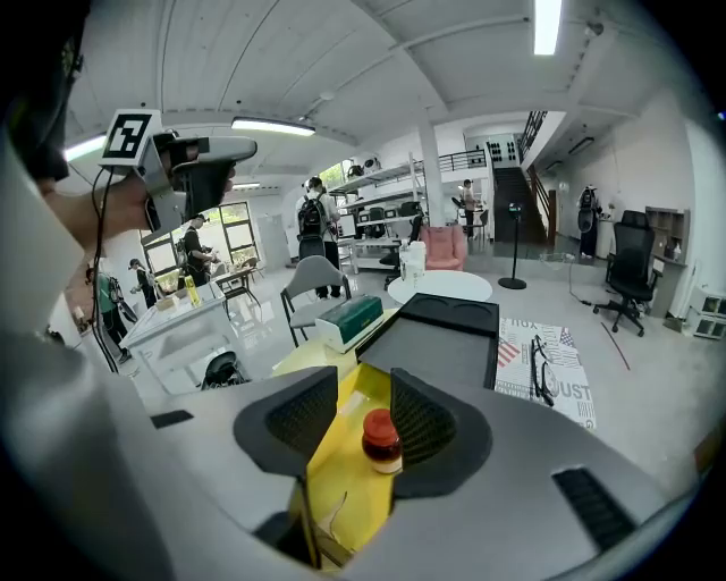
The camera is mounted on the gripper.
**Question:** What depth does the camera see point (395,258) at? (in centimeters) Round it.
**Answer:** roughly 239 cm

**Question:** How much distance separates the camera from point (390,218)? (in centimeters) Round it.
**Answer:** roughly 283 cm

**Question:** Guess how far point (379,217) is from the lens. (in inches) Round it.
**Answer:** roughly 118 in

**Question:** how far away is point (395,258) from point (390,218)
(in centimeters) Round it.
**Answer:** roughly 88 cm

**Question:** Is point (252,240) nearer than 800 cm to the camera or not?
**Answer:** yes

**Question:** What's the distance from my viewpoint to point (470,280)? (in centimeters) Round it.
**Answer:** roughly 80 cm

